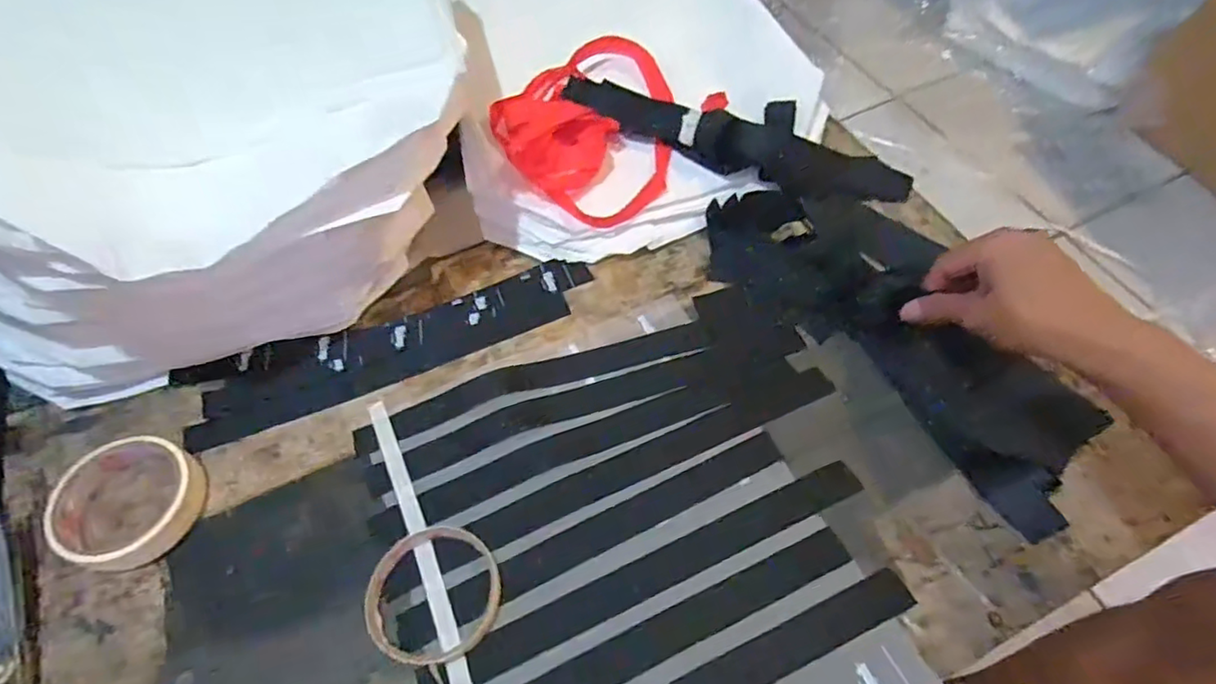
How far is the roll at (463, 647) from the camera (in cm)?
39.4
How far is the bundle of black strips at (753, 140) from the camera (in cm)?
57.4
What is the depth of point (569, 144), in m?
0.561
